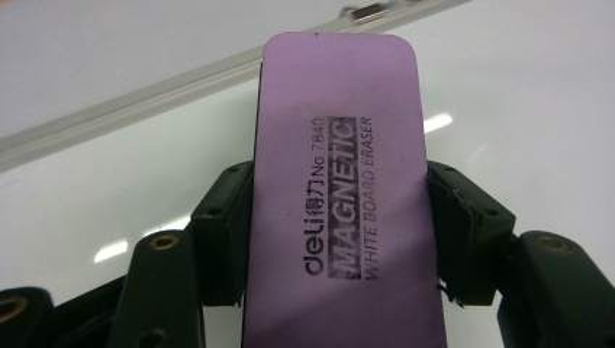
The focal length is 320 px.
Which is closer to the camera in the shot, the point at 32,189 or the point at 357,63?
the point at 357,63

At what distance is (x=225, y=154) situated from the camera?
14.5 cm

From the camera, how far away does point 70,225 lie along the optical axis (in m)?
0.135

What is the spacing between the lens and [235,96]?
0.512 ft

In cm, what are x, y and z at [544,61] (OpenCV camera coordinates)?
(12.1, -5.8, 16.0)

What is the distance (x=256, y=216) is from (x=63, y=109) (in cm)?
15.2

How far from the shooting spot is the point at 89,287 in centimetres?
12.5

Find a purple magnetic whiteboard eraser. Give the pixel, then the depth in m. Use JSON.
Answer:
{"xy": [341, 180], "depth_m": 0.084}

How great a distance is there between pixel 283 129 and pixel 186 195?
0.072m

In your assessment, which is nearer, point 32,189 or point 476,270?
point 476,270

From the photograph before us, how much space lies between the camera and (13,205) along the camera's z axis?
139mm

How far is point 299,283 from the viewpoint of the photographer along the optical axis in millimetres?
76

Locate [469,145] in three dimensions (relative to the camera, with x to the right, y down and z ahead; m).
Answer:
(0.074, -0.013, 0.144)

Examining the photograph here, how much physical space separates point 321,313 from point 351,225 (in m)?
0.022

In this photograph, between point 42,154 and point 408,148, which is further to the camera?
point 42,154

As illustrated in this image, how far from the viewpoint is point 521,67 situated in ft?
0.520

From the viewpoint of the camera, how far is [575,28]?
0.547 ft

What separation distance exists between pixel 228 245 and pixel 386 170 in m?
0.045
